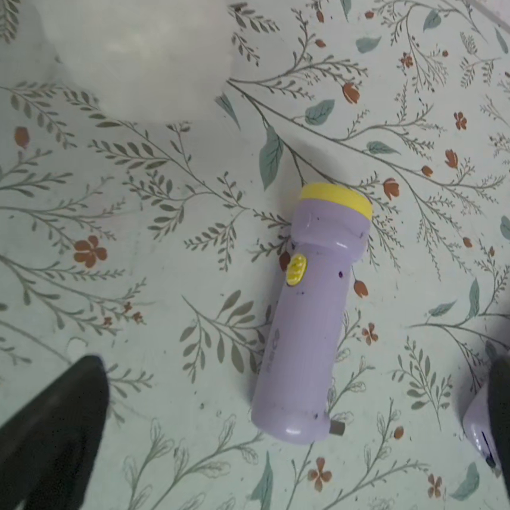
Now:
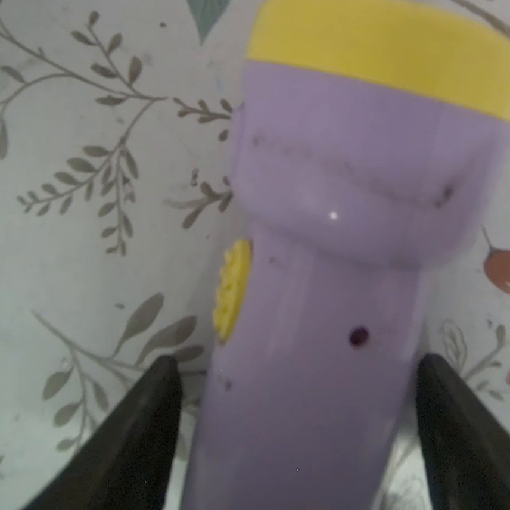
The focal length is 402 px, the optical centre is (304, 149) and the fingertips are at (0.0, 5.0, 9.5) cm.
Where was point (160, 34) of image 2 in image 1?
[250, 184]
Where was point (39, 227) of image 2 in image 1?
[191, 255]
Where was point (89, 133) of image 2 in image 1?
[218, 217]
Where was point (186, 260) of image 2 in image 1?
[251, 276]
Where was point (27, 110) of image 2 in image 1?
[193, 204]
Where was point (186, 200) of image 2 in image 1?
[253, 250]
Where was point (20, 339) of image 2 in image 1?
[173, 309]
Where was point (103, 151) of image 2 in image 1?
[223, 225]
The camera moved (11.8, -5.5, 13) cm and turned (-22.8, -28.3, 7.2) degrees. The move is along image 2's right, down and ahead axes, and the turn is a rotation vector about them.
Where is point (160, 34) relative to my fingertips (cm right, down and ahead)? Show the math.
Same point in image 1: (250, 184)
Lens distortion: small
Without the rotation = (250, 184) rotated by (22.8, 28.3, -7.2) degrees = (454, 7)
Parallax in x = 454 - 160 = 294 px
Pixels from centre = 454 - 304 = 150 px
Depth = (focal length · move right - pixels from centre · move ahead) / parallax = (402 · 11.8 - 150 · 13) / 294 = (4743.6 - 1950) / 294 = 2793.6 / 294 = 9.5 cm
Right of the camera ≈ -3.4 cm
Down from the camera ≈ -2.5 cm
Offset = (right, down, depth) - fingertips = (-3.4, -2.5, 9.5) - (0.0, 5.0, 9.5) = (-3.4, -7.5, 0.0) cm
Would the fingertips close on that exact spot? no
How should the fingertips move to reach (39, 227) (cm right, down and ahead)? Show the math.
Same point in image 1: (191, 255)
Lens distortion: small
Without the rotation = (191, 255) rotated by (22.8, 28.3, -7.2) degrees = (400, 89)
Parallax in x = 400 - 39 = 361 px
Pixels from centre = 400 - 304 = 96 px
Depth = (focal length · move right - pixels from centre · move ahead) / parallax = (402 · 11.8 - 96 · 13) / 361 = (4743.6 - 1248) / 361 = 3495.6 / 361 = 9.7 cm
Right of the camera = (x - centre x) · depth / focal length = (39 - 304) · 9.7 / 402 = -6.4 cm
Down from the camera = (y - centre y) · depth / focal length = (227 - 149) · 9.7 / 402 = 1.9 cm
Offset = (right, down, depth) - fingertips = (-6.4, 1.9, 9.7) - (0.0, 5.0, 9.5) = (-6.4, -3.1, 0.2) cm
Would the fingertips close on that exact spot? no
